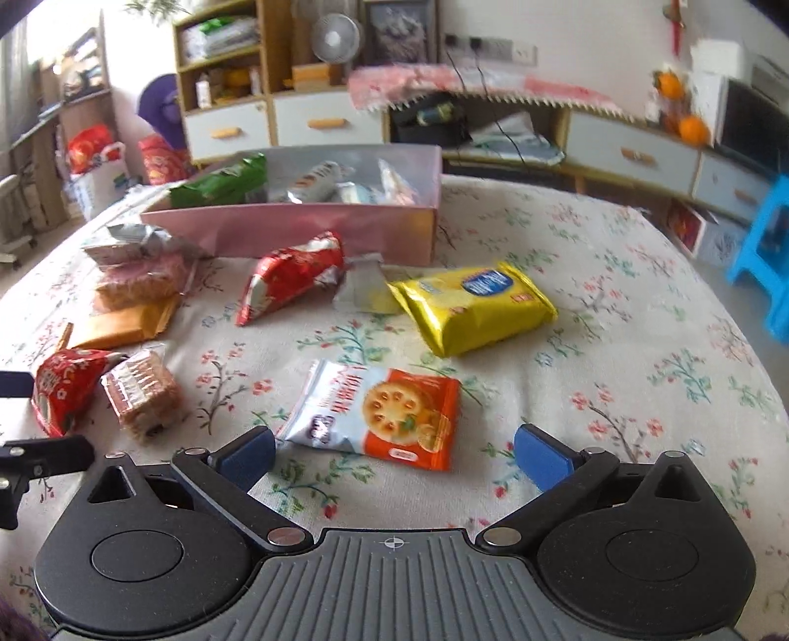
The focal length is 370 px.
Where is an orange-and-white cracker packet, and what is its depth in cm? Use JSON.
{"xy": [379, 412], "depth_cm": 14.9}
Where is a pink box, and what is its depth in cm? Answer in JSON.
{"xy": [401, 234], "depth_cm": 24.0}
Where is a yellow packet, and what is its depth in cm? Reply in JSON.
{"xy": [461, 310], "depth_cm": 18.0}
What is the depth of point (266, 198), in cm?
31.7
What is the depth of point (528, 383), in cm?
17.3
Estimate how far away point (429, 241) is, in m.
0.241
